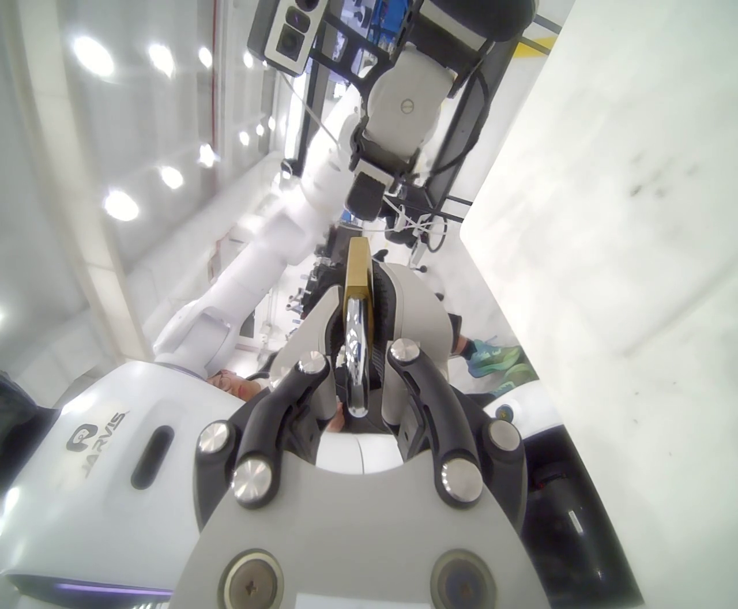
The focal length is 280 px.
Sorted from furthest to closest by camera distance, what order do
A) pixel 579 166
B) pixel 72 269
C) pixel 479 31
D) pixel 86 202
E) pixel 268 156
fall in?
pixel 268 156
pixel 72 269
pixel 86 202
pixel 579 166
pixel 479 31

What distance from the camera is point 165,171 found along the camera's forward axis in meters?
3.608

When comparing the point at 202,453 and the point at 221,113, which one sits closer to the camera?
the point at 202,453

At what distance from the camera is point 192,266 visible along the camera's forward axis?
169.68 inches

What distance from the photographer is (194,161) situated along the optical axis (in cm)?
402.3

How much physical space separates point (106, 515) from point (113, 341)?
169.35 inches

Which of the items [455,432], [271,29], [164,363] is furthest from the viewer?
[164,363]

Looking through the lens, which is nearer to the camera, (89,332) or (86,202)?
(86,202)

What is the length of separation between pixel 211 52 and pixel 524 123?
5.043 metres

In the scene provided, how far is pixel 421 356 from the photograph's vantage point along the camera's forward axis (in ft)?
0.282

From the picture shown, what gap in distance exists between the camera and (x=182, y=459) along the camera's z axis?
31.3 cm

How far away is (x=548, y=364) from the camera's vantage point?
0.302m

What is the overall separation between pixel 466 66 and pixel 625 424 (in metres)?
0.290

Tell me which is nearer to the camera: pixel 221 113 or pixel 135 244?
pixel 135 244

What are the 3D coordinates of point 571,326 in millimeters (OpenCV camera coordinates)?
(220, 34, 282)

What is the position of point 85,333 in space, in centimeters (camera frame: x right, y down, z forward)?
(-332.5, 47.7, 319.8)

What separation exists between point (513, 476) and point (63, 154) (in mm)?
3769

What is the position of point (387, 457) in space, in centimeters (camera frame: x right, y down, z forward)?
(3.8, 24.2, 40.7)

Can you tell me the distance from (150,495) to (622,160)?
0.594 meters

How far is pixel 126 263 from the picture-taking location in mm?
3390

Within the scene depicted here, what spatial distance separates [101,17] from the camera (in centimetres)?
225.3

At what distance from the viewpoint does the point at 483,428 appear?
7.4 centimetres

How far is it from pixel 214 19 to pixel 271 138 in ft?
6.673
